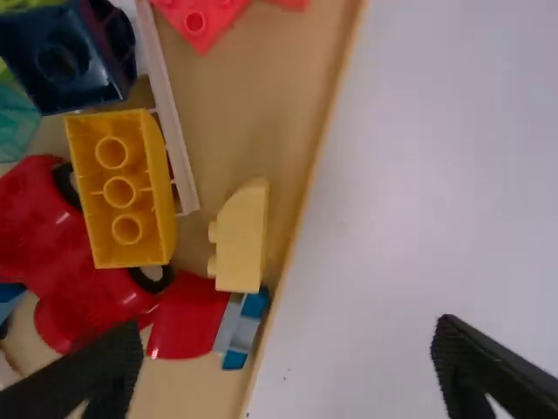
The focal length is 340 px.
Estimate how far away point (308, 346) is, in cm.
20.0
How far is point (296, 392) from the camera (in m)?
0.208
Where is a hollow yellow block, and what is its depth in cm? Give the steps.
Position in the image: (117, 147)
Endpoints: (111, 112), (134, 265)
Size in pixels = √((134 - 111)² + (265 - 112)²) = 155 px
Actual size ≈ 6.5 cm
Depth = focal length · actual size / size in pixels = 340 · 6.5 / 155 = 14.3 cm
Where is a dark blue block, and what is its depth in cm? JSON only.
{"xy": [68, 51], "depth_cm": 11.3}
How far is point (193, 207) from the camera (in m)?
0.172
